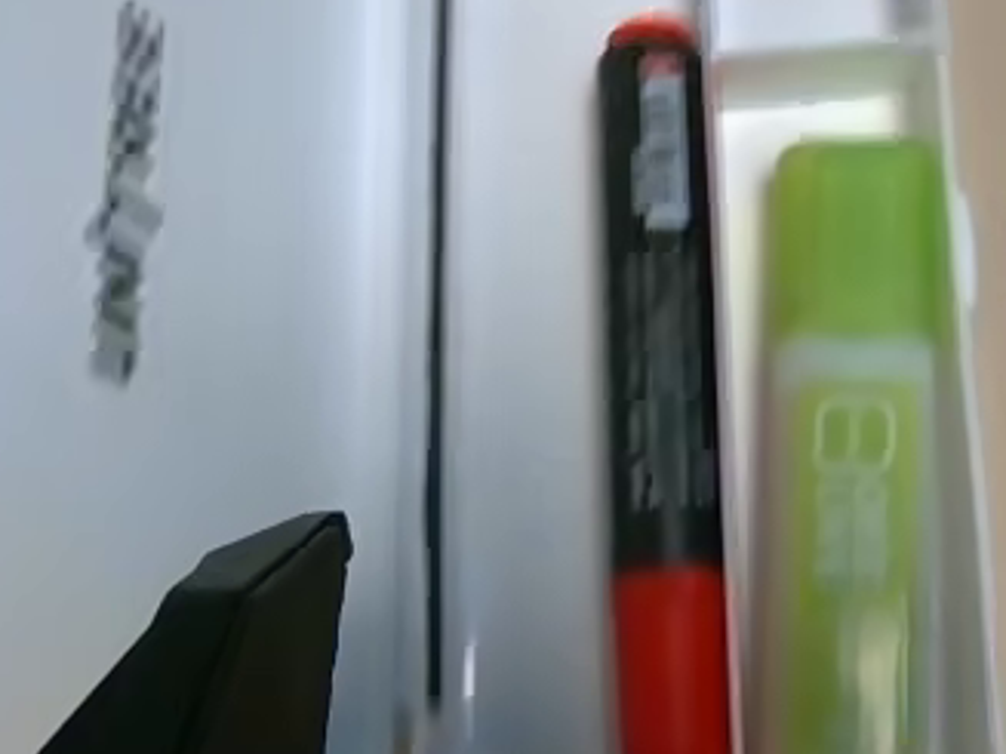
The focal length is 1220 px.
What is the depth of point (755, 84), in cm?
21.0
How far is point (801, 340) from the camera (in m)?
0.19
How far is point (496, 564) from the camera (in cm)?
19.6
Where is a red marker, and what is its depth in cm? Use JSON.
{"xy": [669, 543], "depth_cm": 18.2}
